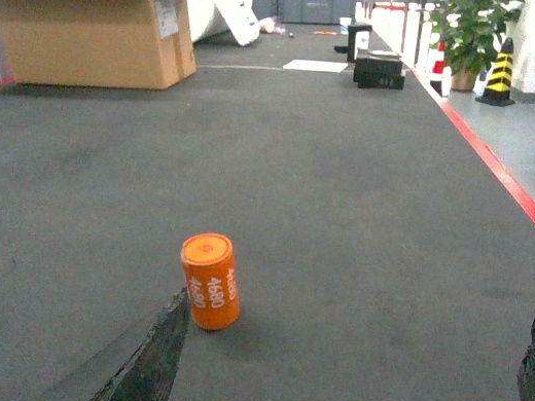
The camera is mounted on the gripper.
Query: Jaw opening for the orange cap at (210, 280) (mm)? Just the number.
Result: 43
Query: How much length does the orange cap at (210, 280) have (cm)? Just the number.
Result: 9.0
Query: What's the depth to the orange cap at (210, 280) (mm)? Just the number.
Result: 354
